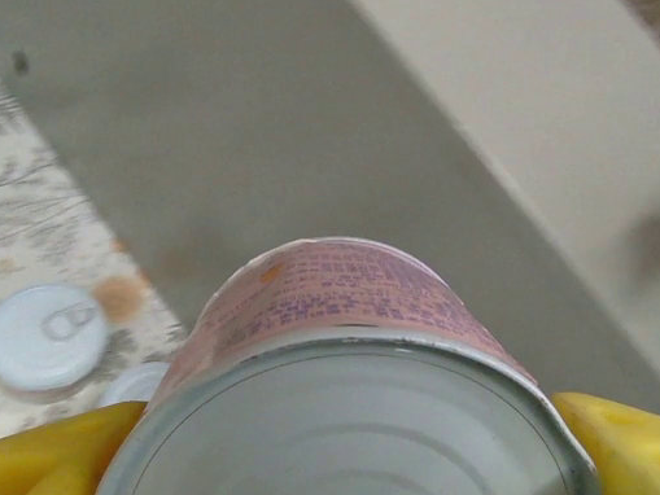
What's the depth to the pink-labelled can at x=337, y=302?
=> 75 mm
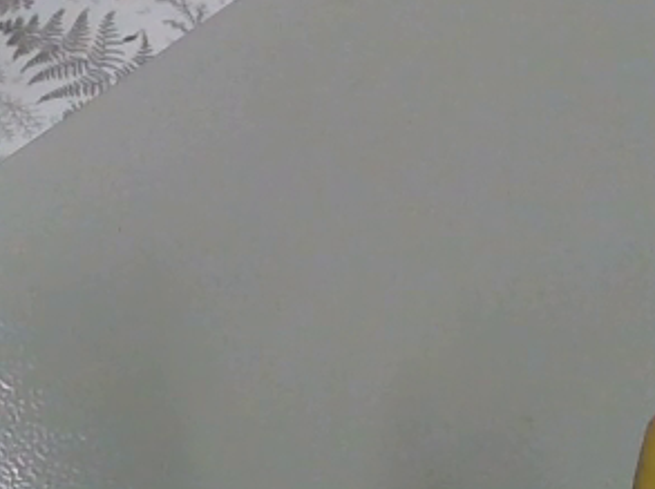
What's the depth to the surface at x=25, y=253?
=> 161 mm
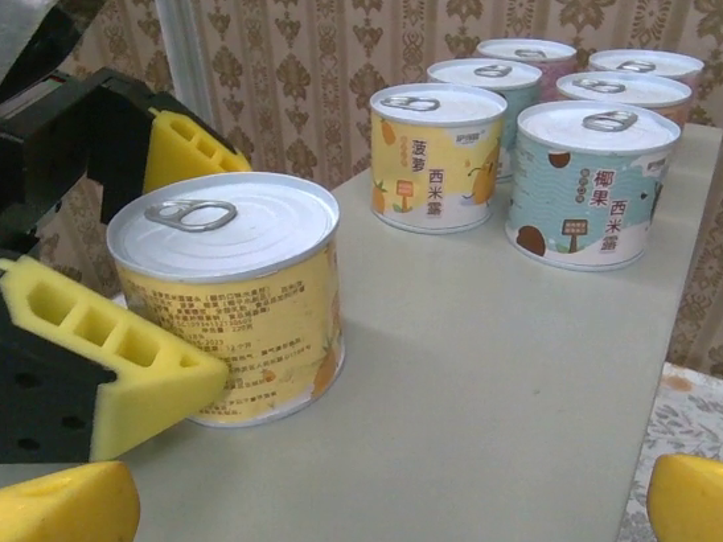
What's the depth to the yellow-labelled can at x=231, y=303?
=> 150 mm
